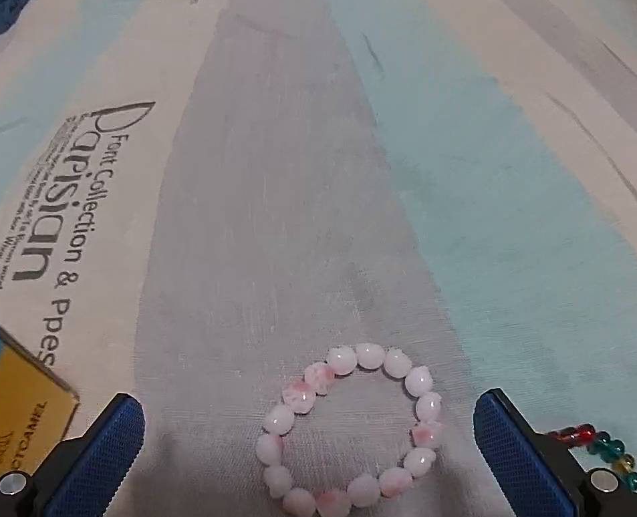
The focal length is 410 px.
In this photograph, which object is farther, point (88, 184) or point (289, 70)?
point (289, 70)

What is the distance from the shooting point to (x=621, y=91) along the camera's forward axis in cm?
37.3

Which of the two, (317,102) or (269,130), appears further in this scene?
(317,102)

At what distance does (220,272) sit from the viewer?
0.659ft

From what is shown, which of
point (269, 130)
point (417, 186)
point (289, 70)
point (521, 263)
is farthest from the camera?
point (289, 70)

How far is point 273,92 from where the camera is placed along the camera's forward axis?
32.0 centimetres

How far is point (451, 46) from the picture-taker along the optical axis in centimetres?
39.2

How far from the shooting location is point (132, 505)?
12.8 centimetres

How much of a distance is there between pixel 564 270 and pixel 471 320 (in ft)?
0.239

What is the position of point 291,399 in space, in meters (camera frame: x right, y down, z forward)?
(-0.011, 0.055, 0.154)

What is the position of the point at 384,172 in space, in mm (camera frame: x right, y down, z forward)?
(41, -54, 251)

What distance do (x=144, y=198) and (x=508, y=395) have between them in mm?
230

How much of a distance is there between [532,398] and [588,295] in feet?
0.249

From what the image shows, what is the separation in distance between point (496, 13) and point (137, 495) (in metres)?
0.662

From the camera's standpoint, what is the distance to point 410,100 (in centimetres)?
31.2

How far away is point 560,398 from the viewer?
15.5 cm

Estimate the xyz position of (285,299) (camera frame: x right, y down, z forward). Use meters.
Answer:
(-0.015, 0.019, 0.191)

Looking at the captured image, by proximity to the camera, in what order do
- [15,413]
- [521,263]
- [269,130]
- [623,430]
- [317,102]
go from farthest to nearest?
[317,102] > [269,130] > [521,263] > [623,430] > [15,413]

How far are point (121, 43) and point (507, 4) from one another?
0.570m

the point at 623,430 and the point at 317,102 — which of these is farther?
the point at 317,102

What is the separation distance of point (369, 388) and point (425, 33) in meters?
0.411

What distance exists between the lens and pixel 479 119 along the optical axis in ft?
0.977

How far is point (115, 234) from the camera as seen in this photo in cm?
22.1
